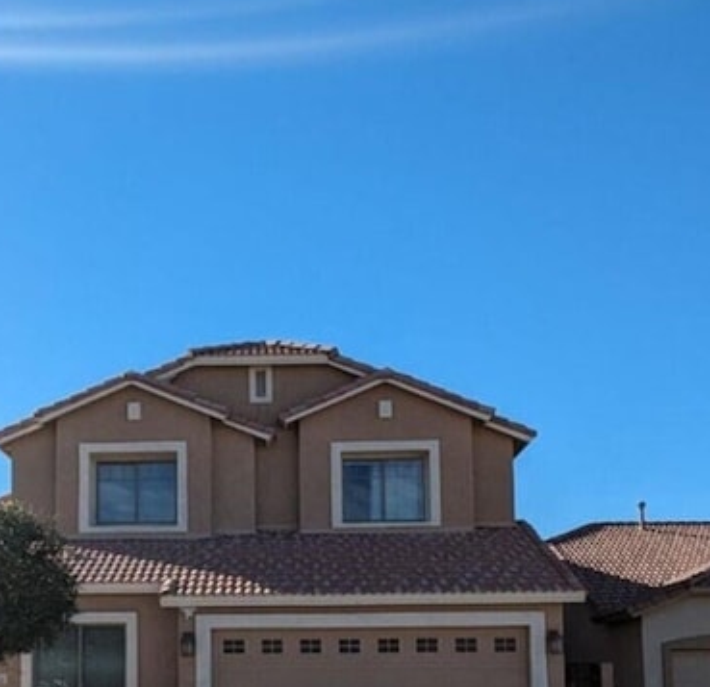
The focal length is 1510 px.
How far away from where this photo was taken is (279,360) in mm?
28079

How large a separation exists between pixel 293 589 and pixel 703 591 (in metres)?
8.43

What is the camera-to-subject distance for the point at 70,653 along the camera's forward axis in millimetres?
24072

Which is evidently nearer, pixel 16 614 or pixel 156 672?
pixel 16 614

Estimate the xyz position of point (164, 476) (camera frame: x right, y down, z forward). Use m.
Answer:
(-3.35, 2.34, 26.43)

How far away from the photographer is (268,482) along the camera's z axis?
88.1 ft

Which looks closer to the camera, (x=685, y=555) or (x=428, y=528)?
(x=428, y=528)

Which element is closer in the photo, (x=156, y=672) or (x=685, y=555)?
(x=156, y=672)

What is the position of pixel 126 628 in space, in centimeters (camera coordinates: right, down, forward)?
(-367, 457, 2399)

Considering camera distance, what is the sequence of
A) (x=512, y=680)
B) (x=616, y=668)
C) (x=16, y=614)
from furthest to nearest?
(x=616, y=668) > (x=512, y=680) > (x=16, y=614)

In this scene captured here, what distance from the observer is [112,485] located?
2644 centimetres

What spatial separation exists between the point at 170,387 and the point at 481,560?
626 cm

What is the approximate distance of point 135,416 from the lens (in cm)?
2636

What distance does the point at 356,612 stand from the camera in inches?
927

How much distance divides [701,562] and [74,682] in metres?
14.0

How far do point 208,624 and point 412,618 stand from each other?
318cm

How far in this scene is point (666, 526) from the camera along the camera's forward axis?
37256 millimetres

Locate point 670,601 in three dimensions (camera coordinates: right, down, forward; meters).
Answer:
(5.69, 4.67, 27.71)

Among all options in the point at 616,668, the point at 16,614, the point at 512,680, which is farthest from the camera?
the point at 616,668

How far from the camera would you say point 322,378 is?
28.2 meters

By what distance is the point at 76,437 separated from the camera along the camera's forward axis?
1035 inches

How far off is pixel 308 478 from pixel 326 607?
139 inches

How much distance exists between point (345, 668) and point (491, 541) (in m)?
3.65
